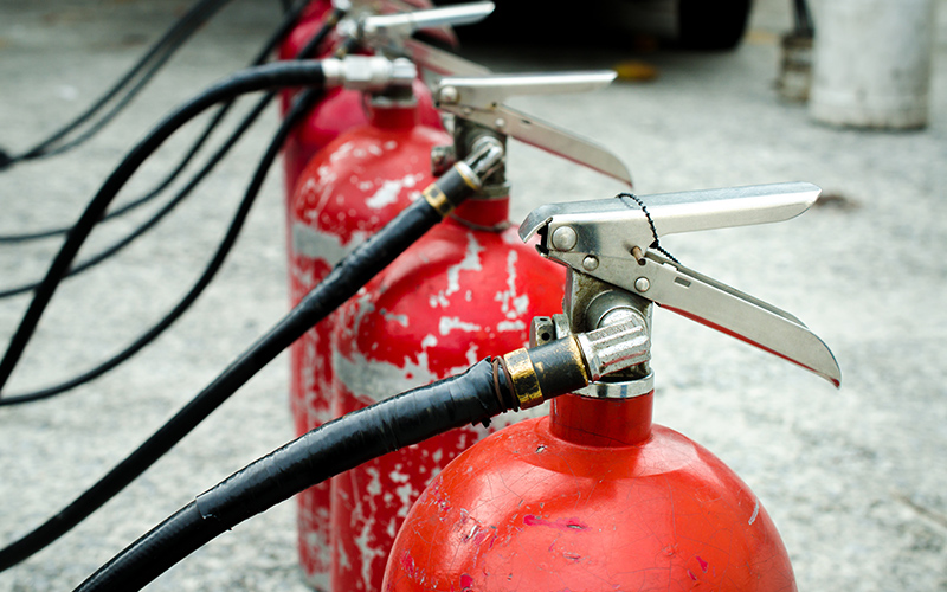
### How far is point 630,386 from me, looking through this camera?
52.6 centimetres.

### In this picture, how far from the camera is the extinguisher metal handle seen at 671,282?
That's 52.5 centimetres.

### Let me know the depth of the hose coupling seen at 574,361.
Roughly 50.1 centimetres.

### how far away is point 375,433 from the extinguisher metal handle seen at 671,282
My estimate is 12.7 centimetres.

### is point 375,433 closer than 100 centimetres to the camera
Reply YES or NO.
YES

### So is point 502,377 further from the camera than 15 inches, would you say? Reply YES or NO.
YES

